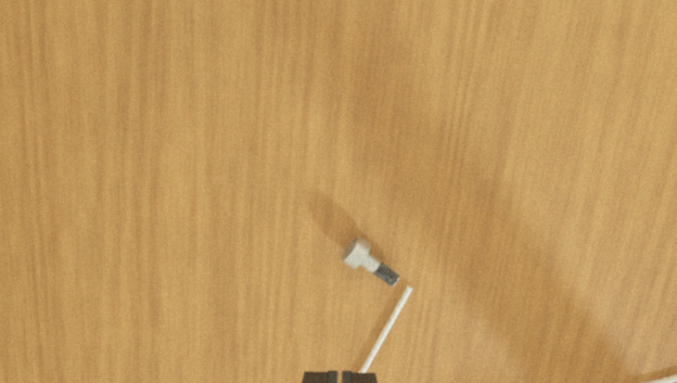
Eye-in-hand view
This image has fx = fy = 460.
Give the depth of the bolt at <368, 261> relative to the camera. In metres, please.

approximately 0.227 m

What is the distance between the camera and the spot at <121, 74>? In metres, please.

approximately 0.222 m

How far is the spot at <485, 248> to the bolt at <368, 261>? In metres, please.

approximately 0.061 m

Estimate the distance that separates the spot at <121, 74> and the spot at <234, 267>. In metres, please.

approximately 0.111 m

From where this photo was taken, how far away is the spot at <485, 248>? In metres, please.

approximately 0.235 m

